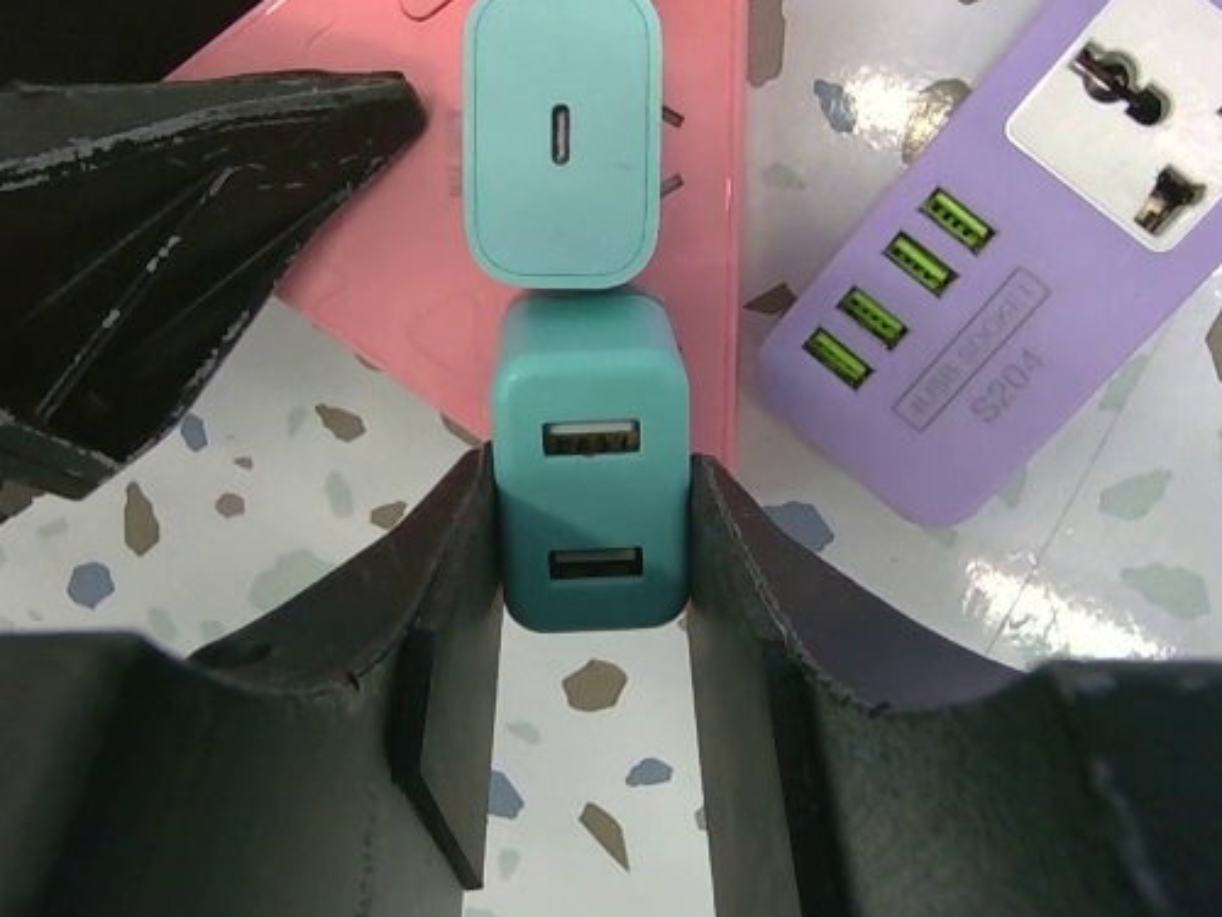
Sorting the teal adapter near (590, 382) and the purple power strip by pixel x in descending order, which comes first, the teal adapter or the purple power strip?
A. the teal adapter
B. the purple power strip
B
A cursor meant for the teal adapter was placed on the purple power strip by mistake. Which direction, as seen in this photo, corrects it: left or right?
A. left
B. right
A
